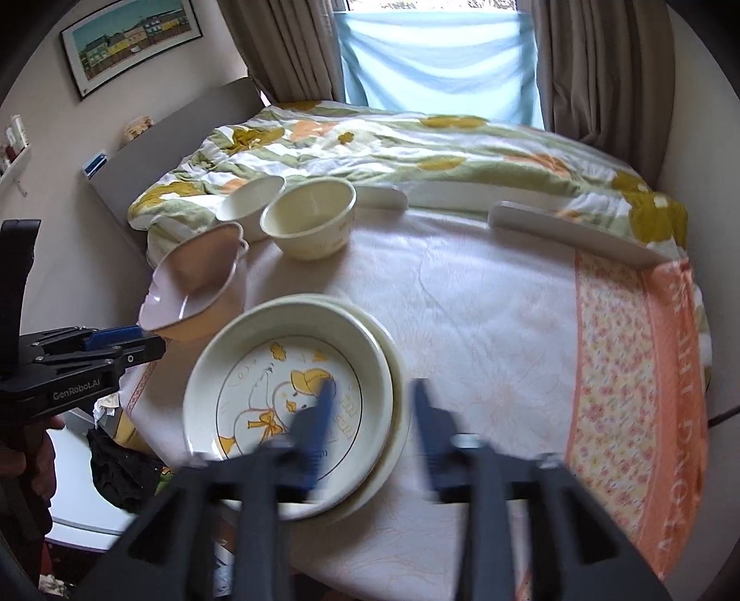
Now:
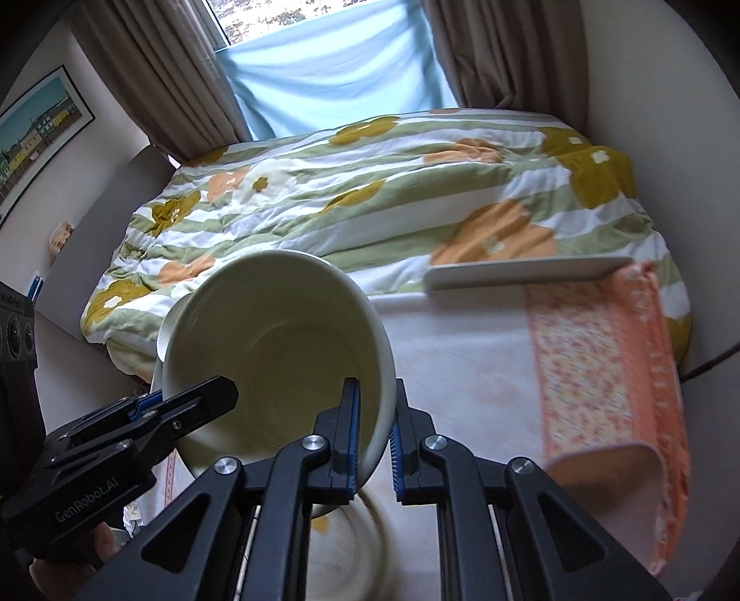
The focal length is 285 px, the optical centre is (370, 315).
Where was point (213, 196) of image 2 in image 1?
[296, 137]
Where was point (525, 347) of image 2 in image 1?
[569, 294]
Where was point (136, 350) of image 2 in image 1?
[177, 240]
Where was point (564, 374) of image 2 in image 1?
[601, 328]
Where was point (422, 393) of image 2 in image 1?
[469, 298]
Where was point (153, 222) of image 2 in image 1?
[231, 142]
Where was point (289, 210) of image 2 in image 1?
[368, 164]
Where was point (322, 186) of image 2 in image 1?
[404, 154]
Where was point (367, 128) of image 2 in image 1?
[457, 121]
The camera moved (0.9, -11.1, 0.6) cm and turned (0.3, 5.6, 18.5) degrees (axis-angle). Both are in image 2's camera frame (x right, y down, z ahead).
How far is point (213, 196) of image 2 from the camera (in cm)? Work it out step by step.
In image 1: (296, 137)
Lens distortion: too large to triangulate
Depth by eye ≈ 95.3 cm
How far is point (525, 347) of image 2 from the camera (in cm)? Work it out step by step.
In image 1: (569, 294)
Lens distortion: too large to triangulate
Depth by eye ≈ 25.0 cm
